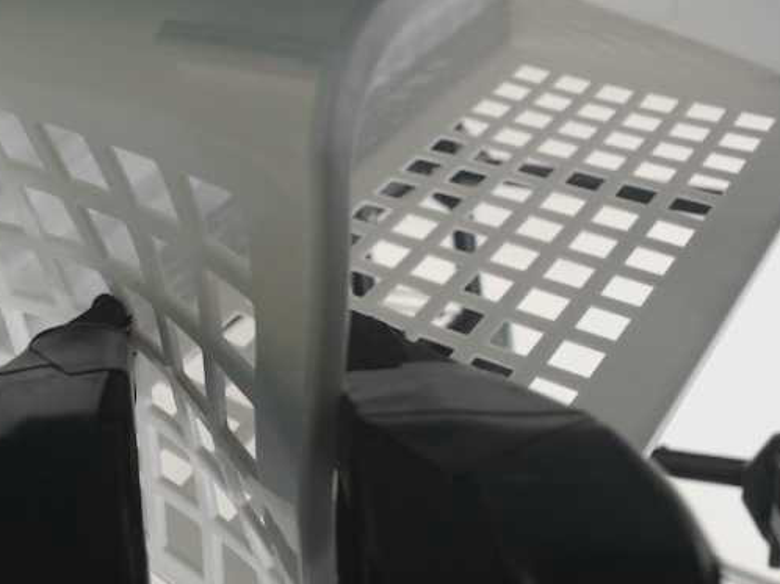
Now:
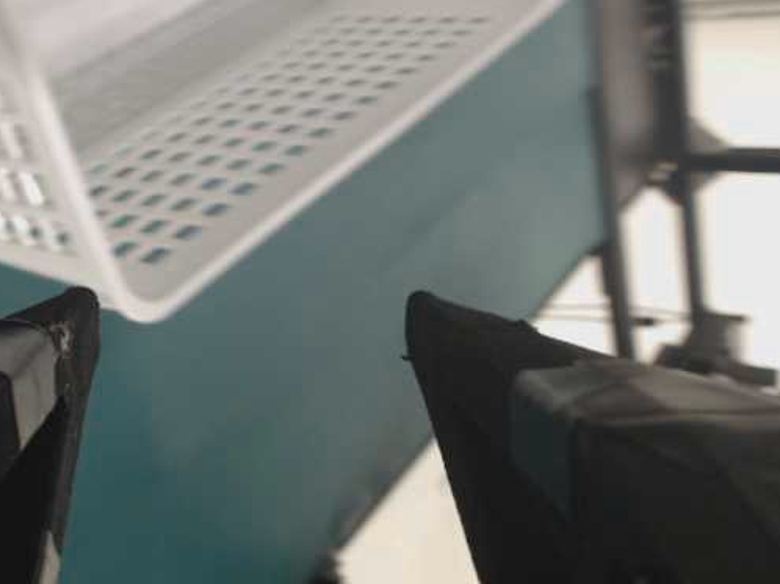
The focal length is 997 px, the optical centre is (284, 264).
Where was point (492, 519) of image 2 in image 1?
on the gripper
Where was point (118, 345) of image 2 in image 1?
out of view
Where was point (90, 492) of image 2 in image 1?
out of view
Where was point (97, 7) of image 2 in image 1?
out of view
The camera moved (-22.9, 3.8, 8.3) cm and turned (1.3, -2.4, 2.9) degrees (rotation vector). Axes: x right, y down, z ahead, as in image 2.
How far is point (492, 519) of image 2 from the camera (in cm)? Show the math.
Match in image 1: it moves with the camera, so can't triangulate
Estimated depth ≈ 13.5 cm
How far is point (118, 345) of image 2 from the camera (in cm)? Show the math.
Match in image 1: out of view, so can't triangulate
Estimated depth ≈ 41.9 cm
